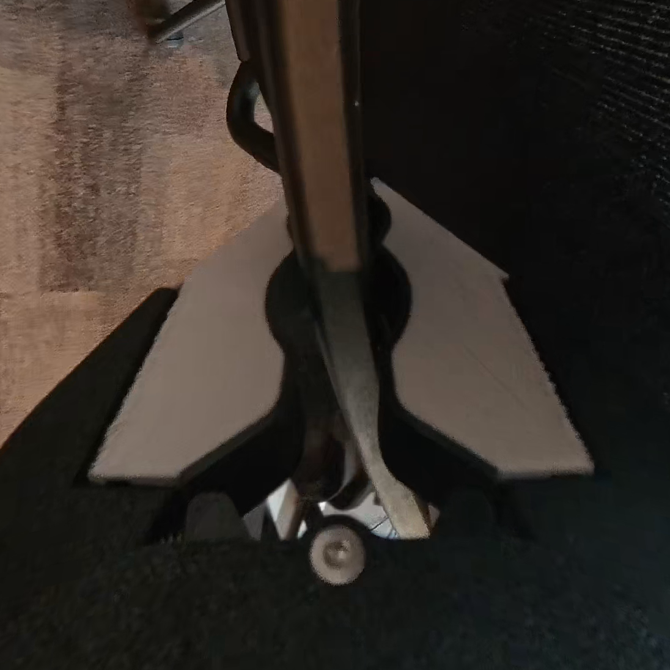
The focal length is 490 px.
Query: If I'm looking through this camera, how far away is the surface at (186, 511)?
Result: 67 millimetres
Query: Depth-wise, how much farther is the surface at (456, 36) than the surface at (530, 21)?
Result: 26 millimetres
Query: Looking at this photo, what's the depth of the surface at (189, 504)?
Result: 67 millimetres
Query: 40 millimetres: is the surface at (559, 33) farther than that from the camera? (Y/N)
Result: Y
